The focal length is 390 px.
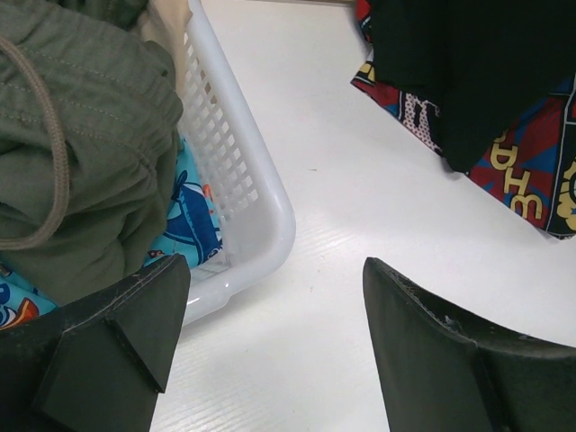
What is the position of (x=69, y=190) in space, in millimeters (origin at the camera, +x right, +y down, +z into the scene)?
(-99, -12, 175)

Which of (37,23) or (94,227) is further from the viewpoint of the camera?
(94,227)

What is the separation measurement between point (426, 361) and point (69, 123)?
0.594ft

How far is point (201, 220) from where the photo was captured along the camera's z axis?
288 millimetres

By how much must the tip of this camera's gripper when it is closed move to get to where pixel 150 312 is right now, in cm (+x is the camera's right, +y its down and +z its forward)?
(-3.4, 0.9, -3.9)

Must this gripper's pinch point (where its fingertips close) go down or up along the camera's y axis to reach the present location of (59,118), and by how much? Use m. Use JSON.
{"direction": "up", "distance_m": 0.063}

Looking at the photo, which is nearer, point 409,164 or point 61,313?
point 61,313

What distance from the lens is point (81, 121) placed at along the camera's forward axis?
0.184 m

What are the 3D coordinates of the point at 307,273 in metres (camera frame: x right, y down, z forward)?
(0.018, 0.053, 0.359)

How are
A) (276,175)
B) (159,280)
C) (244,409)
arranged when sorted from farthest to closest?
(244,409), (276,175), (159,280)

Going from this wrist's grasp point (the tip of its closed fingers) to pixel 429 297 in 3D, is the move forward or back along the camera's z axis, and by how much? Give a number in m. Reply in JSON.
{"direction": "back", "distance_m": 0.050}

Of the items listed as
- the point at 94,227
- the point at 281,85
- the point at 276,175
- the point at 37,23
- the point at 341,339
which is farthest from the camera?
the point at 281,85

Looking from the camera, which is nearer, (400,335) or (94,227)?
(400,335)

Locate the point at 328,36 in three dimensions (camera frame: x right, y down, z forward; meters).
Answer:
(0.047, -0.207, 0.451)

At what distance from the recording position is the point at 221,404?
302 mm

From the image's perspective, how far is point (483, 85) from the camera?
0.392 m

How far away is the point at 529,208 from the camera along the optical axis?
49.0 centimetres

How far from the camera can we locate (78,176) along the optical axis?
6.98 inches

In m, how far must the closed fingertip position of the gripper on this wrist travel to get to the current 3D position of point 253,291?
0.194

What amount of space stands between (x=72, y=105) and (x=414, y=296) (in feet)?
0.573

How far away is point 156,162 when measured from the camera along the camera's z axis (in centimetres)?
23.6

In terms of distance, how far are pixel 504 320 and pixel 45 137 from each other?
463 millimetres

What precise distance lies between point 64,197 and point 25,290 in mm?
92

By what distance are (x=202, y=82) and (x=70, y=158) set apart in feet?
0.379

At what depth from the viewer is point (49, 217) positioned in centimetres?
17.1

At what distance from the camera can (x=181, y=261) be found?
0.140m

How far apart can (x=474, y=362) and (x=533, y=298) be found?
48.8 centimetres
